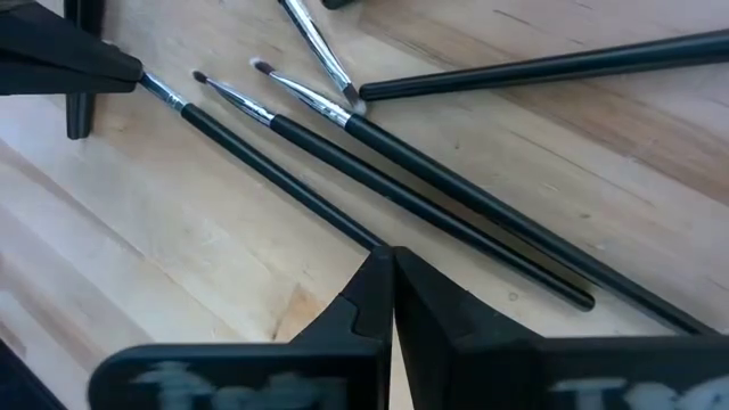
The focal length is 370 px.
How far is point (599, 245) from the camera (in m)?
0.089
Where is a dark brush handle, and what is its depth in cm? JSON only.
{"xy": [196, 115], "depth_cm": 13.4}
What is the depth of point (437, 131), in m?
0.099
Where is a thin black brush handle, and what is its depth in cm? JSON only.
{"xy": [285, 126], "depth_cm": 11.6}
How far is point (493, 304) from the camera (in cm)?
10.5
